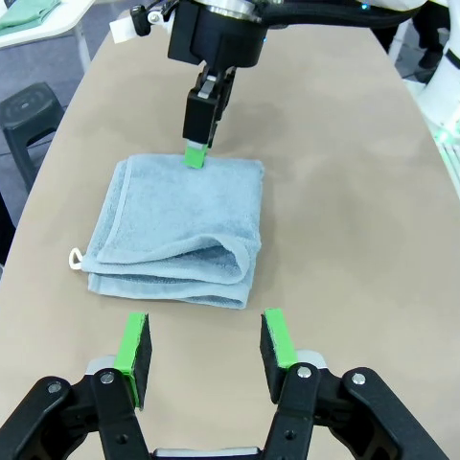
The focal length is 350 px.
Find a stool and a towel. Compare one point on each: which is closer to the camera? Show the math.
Stool: pixel (30, 114), depth ≈ 121.7 cm
Towel: pixel (174, 237), depth ≈ 37.9 cm
Compare the depths: 37.9 < 121.7
Answer: towel
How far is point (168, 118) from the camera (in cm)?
48.3
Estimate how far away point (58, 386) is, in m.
0.093
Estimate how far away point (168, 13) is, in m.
0.295
